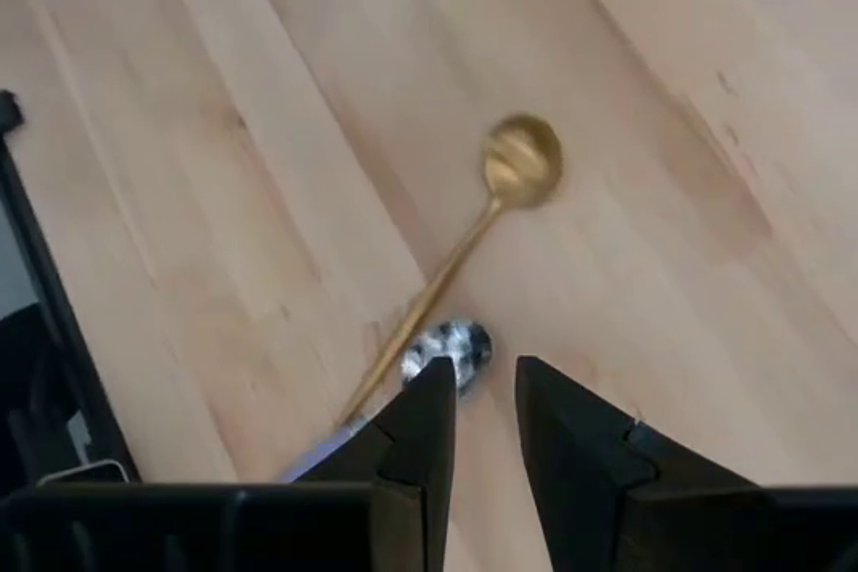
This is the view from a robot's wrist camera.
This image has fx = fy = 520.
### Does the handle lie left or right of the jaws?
Left.

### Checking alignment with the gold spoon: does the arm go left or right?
Right.

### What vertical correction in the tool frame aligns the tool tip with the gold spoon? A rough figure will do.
25 mm up.

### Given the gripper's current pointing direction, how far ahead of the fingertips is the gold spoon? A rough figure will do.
138 mm.

